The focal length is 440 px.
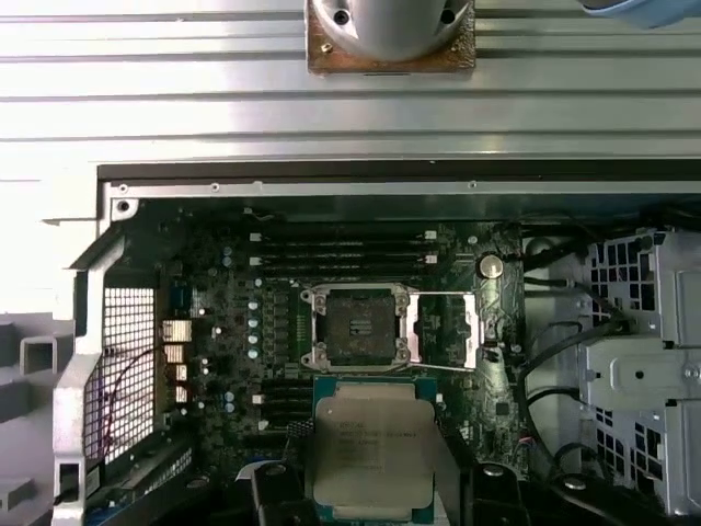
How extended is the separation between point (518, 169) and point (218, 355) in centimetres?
27.9

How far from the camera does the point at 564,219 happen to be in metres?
0.372

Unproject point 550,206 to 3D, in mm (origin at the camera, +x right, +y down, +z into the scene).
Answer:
(146, -44, 314)

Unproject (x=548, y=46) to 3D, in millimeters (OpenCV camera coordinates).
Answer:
(191, -211, 412)

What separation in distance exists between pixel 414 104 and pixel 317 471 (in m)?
0.350

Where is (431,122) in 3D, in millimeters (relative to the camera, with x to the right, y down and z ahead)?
(78, -137, 408)

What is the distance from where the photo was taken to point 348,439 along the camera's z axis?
15.3 centimetres

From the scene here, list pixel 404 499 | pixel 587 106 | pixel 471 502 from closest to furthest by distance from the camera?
1. pixel 471 502
2. pixel 404 499
3. pixel 587 106

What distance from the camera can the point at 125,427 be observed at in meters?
0.289

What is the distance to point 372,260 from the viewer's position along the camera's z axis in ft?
1.237

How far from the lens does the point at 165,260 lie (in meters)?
0.322

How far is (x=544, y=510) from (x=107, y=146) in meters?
0.444

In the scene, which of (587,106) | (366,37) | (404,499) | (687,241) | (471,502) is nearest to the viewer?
(471,502)

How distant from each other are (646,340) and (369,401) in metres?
0.242

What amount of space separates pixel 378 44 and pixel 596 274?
276 millimetres

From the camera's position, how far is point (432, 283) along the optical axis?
1.240 ft

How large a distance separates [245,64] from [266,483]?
403 millimetres

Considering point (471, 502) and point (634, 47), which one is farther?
point (634, 47)

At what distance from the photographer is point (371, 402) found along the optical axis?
15.4 centimetres

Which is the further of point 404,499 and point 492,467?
point 404,499

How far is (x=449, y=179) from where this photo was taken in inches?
9.11

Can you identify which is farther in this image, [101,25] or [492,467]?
[101,25]

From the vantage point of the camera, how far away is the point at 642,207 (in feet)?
1.083
